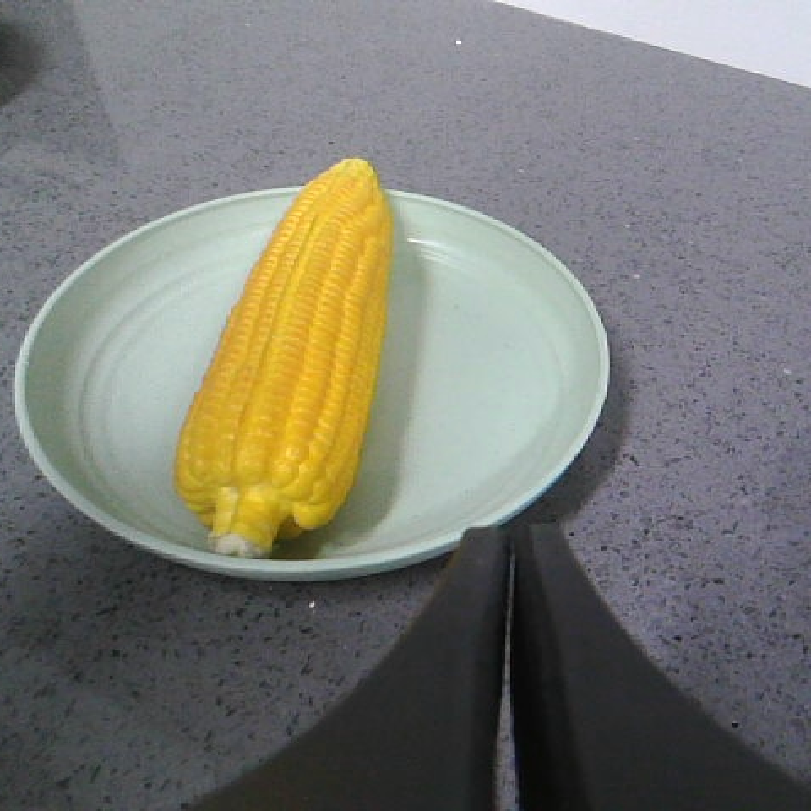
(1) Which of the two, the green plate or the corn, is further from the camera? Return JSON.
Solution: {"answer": "green plate"}
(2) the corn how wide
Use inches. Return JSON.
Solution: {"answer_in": 1.9}
